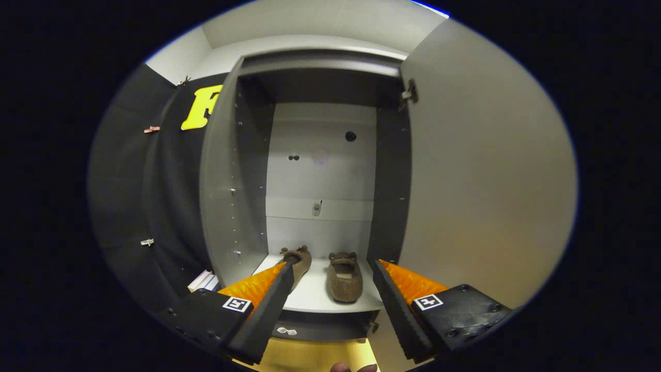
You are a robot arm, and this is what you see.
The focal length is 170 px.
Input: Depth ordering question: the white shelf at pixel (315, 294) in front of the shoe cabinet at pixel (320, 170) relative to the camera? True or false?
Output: True.
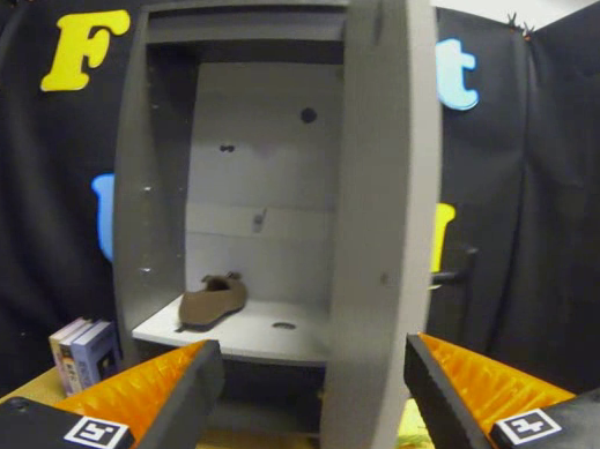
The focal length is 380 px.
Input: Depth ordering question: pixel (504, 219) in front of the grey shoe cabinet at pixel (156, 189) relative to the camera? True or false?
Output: False.
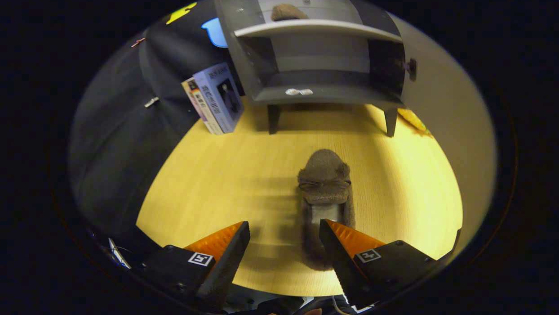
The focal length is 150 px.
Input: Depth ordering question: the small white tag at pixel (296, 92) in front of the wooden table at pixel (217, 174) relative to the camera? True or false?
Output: True.
